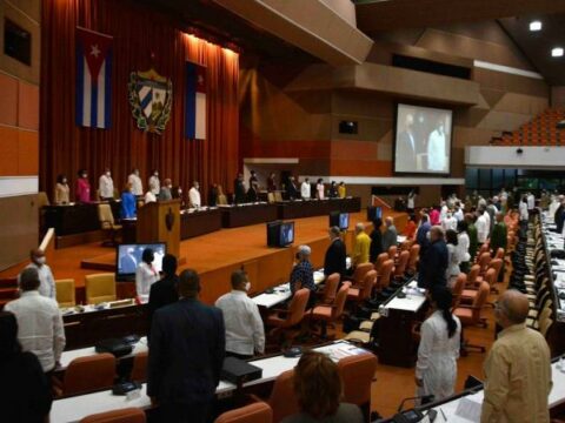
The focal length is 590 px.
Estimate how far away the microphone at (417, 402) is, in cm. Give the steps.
Edges: (398, 406), (433, 397)
Physical span across the view: about 27.3 cm
Apparent span = sqrt((433 - 398)^2 + (406 - 397)^2) = 36 px
Distance from the camera = focal length * physical span / apparent span = 590 * 27.3 / 36 = 447.4 cm
